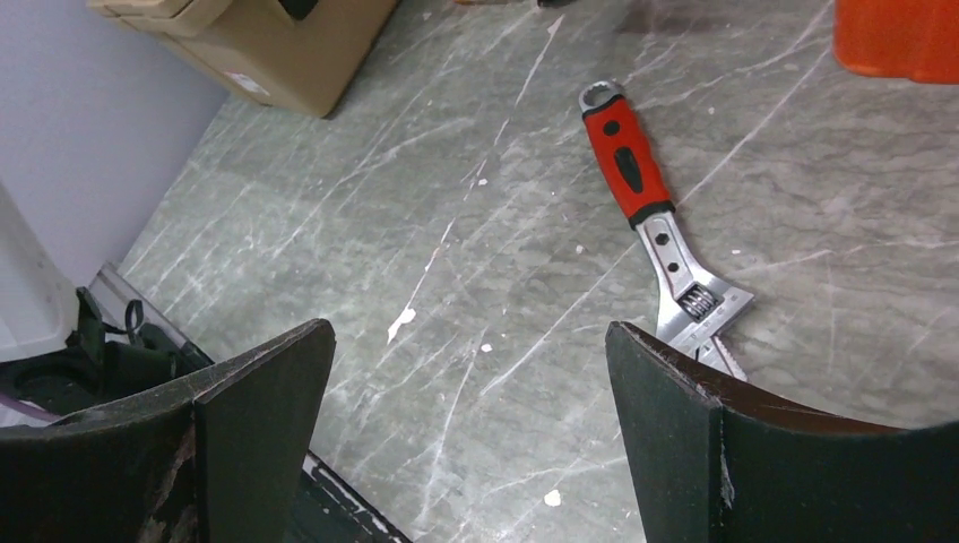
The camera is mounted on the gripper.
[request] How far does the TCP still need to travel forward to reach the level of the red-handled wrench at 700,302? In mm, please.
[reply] The red-handled wrench at 700,302 lies ahead of the gripper tips, along the gripper axis, by 84 mm.
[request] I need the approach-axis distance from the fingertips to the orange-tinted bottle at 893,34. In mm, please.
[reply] Measured along the approach axis, the fingertips are short of the orange-tinted bottle at 893,34 by 188 mm.
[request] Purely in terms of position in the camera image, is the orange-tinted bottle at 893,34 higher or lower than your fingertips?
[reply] In the camera image, the orange-tinted bottle at 893,34 appears higher than the fingertips.
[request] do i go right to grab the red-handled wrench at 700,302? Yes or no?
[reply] Yes.
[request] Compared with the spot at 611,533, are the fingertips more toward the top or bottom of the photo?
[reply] The fingertips are nearer the top of the photo than the spot at 611,533.
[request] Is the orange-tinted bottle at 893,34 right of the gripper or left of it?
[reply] Relative to the gripper, the orange-tinted bottle at 893,34 is on the right.
